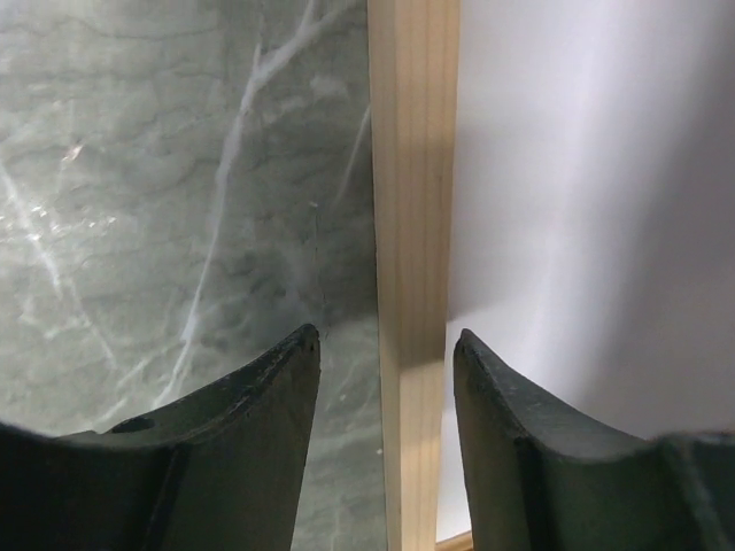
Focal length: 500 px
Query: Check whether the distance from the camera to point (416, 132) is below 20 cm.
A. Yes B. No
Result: A. Yes
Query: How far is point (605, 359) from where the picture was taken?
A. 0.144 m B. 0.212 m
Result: B. 0.212 m
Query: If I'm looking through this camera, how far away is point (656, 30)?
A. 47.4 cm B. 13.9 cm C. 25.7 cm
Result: B. 13.9 cm
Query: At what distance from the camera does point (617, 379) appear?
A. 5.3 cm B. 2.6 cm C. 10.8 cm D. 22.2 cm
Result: D. 22.2 cm
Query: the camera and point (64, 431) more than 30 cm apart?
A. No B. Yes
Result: A. No
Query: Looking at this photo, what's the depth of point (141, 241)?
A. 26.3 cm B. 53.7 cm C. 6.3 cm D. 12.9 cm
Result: D. 12.9 cm
